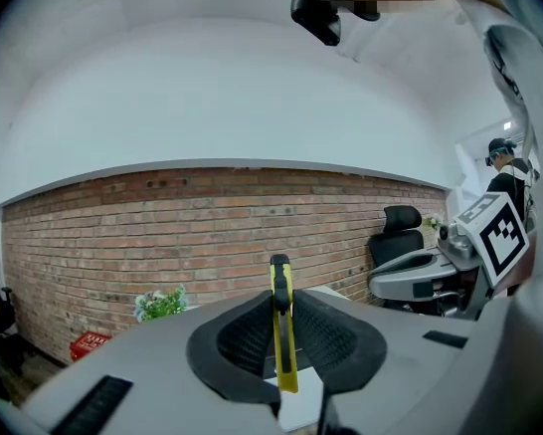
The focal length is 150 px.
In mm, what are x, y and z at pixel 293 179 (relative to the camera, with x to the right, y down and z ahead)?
(130, -223, 858)

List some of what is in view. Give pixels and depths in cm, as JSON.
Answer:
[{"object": "yellow-and-black utility knife", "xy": [282, 329], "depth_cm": 10.1}]

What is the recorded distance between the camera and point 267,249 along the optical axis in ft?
2.549

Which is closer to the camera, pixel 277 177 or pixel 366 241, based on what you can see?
pixel 277 177

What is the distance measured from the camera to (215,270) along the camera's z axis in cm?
71.0

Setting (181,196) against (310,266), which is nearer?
(181,196)

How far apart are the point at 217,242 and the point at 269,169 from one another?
481mm

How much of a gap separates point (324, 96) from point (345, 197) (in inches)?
27.07

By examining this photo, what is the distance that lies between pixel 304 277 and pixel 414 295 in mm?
748

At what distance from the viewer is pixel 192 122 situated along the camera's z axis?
615 mm

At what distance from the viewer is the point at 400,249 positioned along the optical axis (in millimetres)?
842

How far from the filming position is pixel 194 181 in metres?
0.739

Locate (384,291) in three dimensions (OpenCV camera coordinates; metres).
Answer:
(0.124, 0.083, 0.131)

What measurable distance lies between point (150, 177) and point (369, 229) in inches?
55.61

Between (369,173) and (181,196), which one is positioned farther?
(369,173)

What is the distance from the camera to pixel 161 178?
702 millimetres

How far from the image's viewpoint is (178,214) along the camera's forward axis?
705mm

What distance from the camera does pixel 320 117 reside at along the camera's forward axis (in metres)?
0.757
